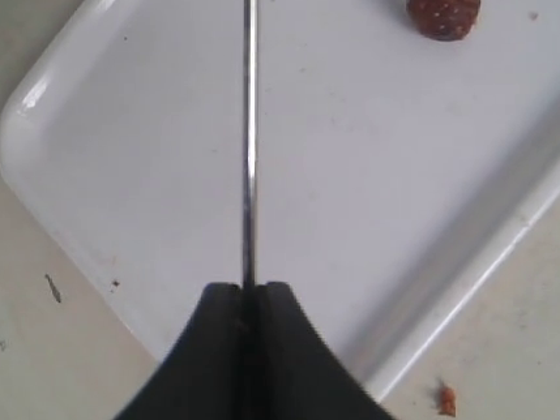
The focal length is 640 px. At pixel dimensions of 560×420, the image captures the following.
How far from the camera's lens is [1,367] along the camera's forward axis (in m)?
0.266

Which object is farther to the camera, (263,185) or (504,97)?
(263,185)

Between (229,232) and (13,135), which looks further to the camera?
(13,135)

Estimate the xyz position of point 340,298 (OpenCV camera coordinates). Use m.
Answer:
(0.020, 0.029, 0.221)

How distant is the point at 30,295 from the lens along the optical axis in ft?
0.876

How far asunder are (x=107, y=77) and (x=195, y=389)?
0.211 metres

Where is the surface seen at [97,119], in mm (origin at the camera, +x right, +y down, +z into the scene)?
(-77, -38, 266)

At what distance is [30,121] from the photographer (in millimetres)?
274

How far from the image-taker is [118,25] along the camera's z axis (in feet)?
0.883

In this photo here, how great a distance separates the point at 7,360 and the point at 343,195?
0.155m

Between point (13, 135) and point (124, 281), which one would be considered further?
point (13, 135)

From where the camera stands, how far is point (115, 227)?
0.255m

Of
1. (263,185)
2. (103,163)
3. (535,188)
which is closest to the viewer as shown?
(535,188)

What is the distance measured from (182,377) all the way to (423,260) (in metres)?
0.142

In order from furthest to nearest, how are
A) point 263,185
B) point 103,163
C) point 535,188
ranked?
point 103,163, point 263,185, point 535,188

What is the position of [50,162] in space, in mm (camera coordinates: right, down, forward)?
(-98, -20, 271)

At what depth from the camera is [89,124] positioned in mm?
267

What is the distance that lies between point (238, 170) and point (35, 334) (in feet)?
0.356

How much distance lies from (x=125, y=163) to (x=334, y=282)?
98 mm

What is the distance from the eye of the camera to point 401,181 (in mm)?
220

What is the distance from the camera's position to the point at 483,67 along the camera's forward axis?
0.217 meters

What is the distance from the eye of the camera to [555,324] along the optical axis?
0.660ft

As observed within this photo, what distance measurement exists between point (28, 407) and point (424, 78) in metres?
0.197
